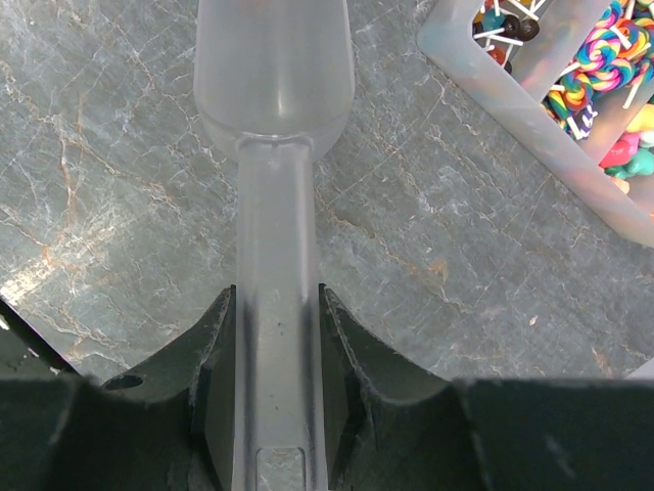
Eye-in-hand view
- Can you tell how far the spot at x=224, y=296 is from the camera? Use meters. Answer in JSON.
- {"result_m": 0.130}
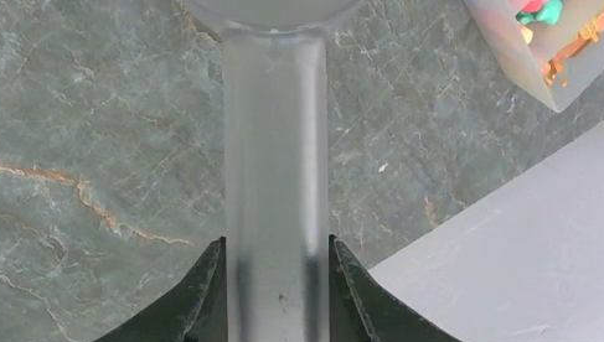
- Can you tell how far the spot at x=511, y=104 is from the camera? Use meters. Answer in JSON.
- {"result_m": 0.510}
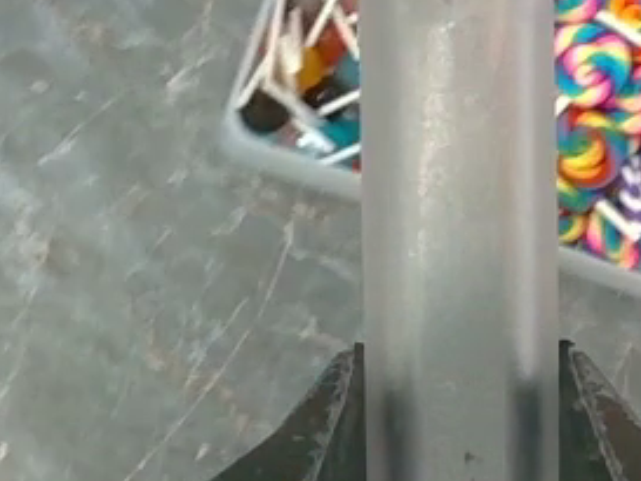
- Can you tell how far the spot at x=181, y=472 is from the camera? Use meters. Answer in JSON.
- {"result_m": 0.323}
